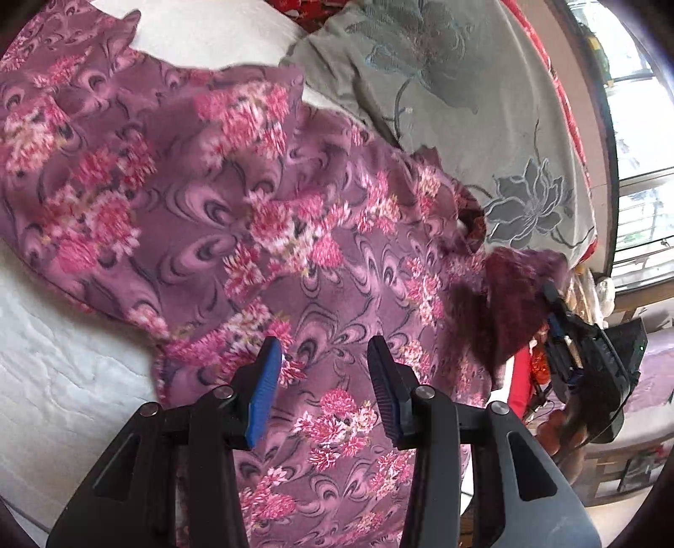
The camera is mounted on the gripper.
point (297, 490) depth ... 11.7 centimeters.
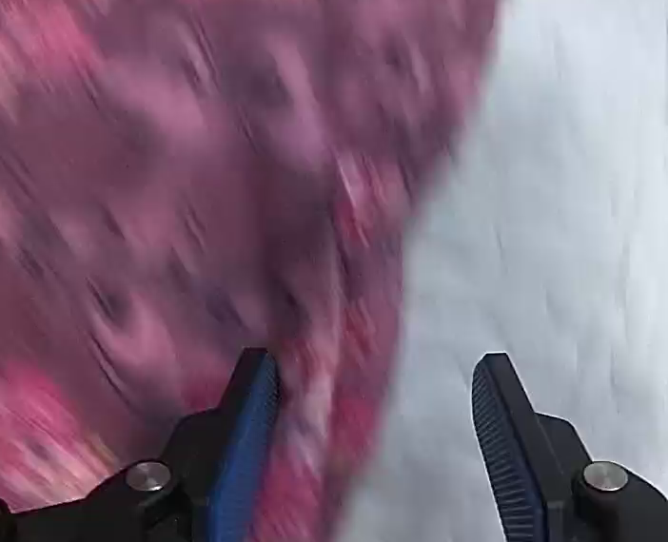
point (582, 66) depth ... 17.1 centimeters.
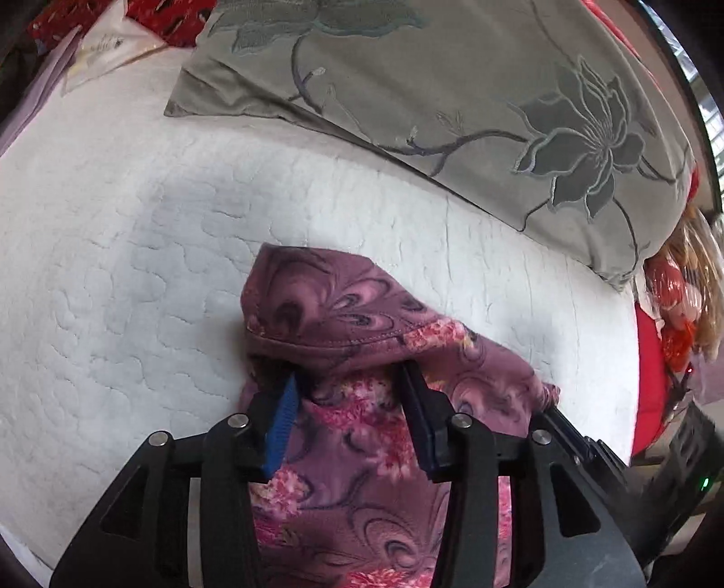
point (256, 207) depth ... 15.7 centimeters.
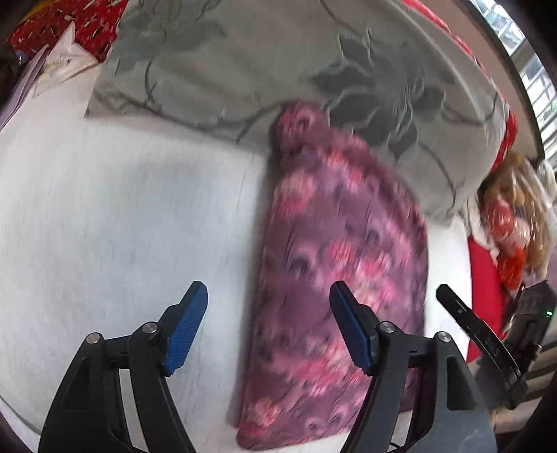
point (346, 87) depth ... 18.1 centimeters.
